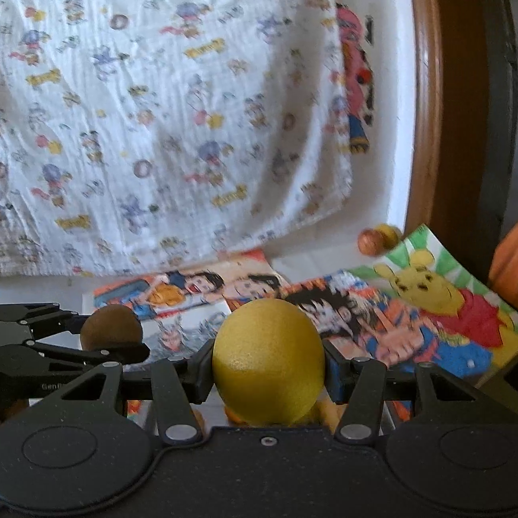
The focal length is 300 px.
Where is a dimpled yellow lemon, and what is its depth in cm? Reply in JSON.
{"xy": [269, 371], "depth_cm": 10.1}
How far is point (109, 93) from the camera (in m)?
0.389
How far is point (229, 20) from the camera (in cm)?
38.8
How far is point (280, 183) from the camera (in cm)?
58.9
